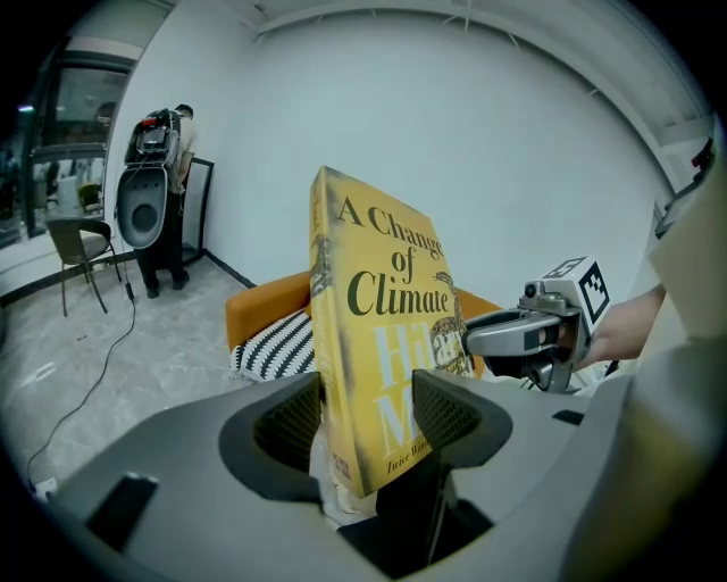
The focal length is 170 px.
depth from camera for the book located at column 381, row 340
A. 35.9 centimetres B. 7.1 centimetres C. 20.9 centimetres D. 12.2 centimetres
D.
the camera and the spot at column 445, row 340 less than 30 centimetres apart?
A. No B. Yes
B.
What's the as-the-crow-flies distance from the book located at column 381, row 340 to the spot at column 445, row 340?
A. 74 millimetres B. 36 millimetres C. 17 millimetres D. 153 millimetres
A.
